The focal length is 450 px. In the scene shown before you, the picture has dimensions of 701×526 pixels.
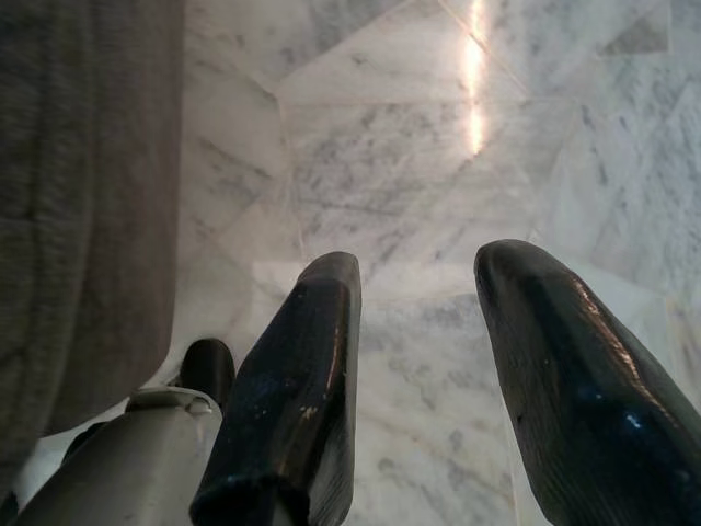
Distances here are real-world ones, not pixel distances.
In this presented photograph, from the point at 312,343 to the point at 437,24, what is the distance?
81.3 cm

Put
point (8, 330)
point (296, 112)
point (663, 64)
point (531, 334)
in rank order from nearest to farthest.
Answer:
point (531, 334) < point (8, 330) < point (296, 112) < point (663, 64)

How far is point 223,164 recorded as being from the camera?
67.0 centimetres

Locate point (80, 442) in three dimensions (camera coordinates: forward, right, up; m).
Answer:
(0.242, -0.151, -0.100)

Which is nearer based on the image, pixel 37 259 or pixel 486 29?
pixel 37 259

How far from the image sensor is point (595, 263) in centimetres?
77.7

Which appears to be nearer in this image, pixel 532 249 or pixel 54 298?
pixel 532 249

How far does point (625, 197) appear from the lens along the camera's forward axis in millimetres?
803

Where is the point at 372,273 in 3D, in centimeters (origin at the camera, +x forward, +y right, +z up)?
(68.9, 3.0, -2.1)

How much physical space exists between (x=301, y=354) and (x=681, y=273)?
0.968m

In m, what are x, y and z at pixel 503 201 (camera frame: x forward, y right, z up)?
(0.744, 0.252, 0.099)

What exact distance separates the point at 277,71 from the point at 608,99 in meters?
0.602

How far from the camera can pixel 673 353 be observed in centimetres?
79.3

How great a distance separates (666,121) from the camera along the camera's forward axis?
83.4 cm

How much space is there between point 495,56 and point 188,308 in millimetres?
657

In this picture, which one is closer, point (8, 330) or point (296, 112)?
point (8, 330)

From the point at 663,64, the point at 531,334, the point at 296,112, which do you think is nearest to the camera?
the point at 531,334

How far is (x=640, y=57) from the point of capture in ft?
2.740

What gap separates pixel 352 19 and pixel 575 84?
1.381 ft

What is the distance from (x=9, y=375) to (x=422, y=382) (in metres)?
0.626

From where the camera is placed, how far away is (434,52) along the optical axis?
74.3cm

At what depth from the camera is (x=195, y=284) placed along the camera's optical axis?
64.3cm

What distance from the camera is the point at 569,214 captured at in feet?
2.533
